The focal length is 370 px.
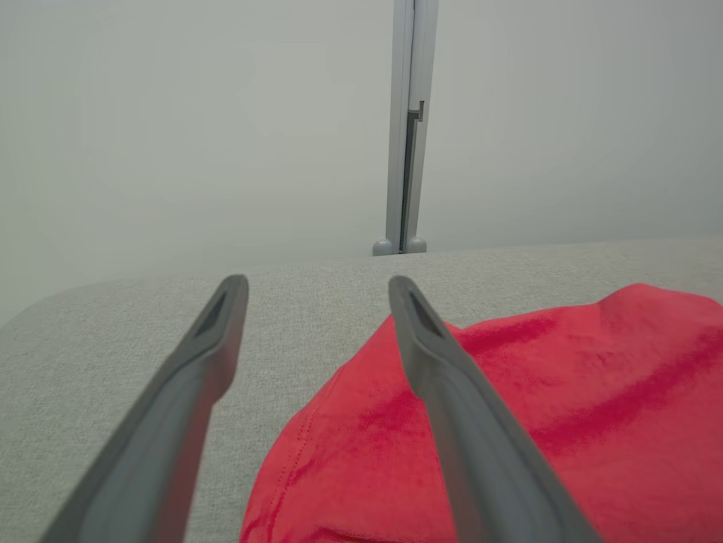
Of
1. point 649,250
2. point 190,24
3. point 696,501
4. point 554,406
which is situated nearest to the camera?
point 696,501

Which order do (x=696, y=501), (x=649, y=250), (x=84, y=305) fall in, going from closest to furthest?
1. (x=696, y=501)
2. (x=84, y=305)
3. (x=649, y=250)

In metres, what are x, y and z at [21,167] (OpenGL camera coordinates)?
(-0.643, 0.196, -0.624)

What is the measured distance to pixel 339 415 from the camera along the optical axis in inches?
9.02

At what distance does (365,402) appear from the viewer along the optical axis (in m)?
0.234

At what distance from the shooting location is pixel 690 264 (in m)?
0.420

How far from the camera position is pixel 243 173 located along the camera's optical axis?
2.209 feet

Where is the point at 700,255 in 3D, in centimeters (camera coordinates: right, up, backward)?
(38.9, 1.9, -44.3)

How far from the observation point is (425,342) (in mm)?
82

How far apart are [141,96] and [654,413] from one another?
76.0cm

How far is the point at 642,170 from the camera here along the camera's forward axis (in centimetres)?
75.2

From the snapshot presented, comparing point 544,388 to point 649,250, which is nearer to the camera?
point 544,388

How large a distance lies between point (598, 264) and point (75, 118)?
0.825 metres

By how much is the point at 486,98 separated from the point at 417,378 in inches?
27.06

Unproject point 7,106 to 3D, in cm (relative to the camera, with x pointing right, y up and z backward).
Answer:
(-62.2, 28.9, -56.7)

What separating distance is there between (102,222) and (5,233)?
0.708 feet

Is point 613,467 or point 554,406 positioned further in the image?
point 554,406

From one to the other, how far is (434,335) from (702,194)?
0.997 metres

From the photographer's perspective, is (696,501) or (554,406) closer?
(696,501)

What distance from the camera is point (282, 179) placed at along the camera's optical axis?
68.7cm

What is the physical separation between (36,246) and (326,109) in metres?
0.669

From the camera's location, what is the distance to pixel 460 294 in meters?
0.368

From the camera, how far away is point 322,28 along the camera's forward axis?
1.865 feet
